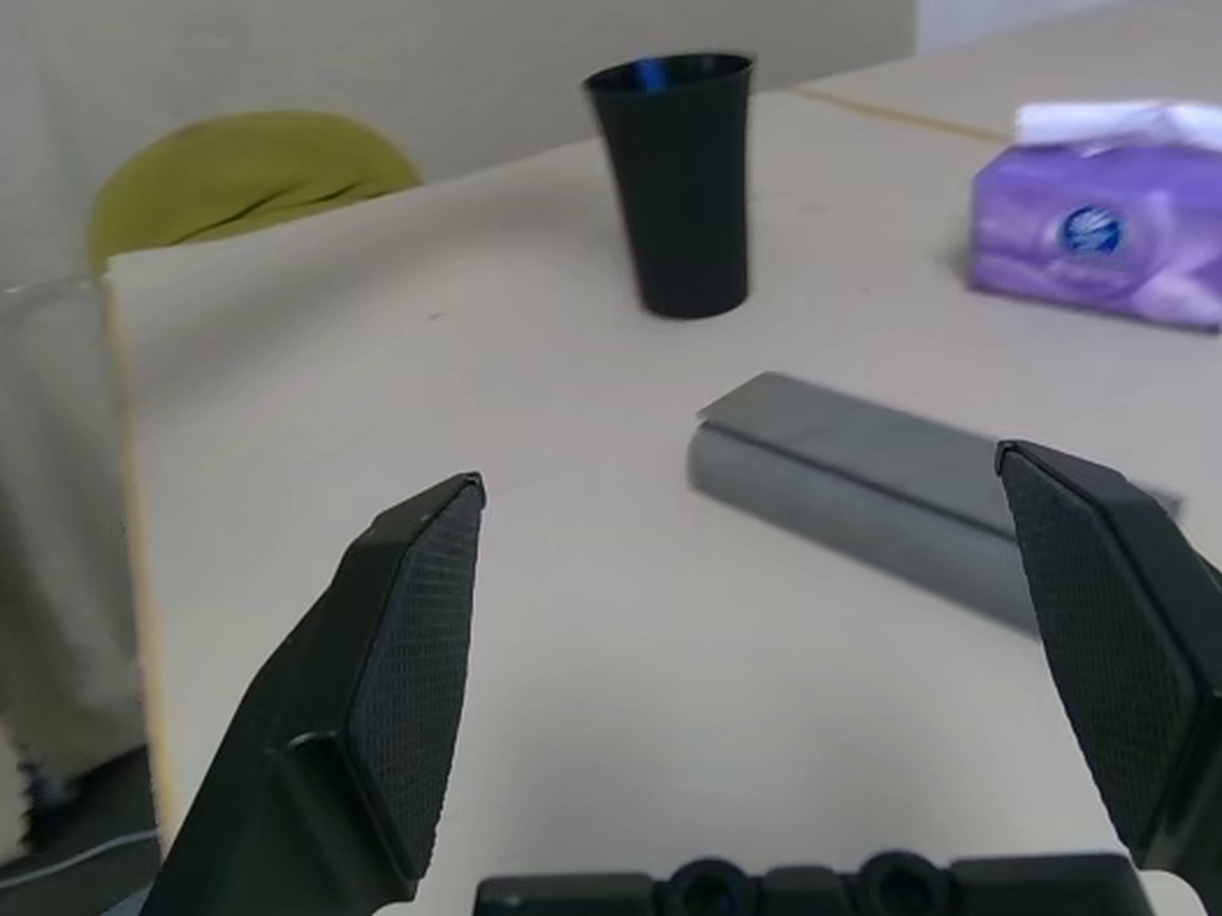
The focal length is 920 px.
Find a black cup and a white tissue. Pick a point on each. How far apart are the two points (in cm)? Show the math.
Black cup: at (671, 110), depth ≈ 38.6 cm
White tissue: at (1046, 121), depth ≈ 40.7 cm
Difference in the image plane ≈ 16.9 cm
Depth difference = 40.7 − 38.6 = 2.1 cm
Straight-line distance = √(difference in the image plane² + depth difference²) = √(16.9² + 2.1²) = 17.0 cm
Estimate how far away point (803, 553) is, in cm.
30.1
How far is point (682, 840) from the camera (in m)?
0.22
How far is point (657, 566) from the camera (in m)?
0.30
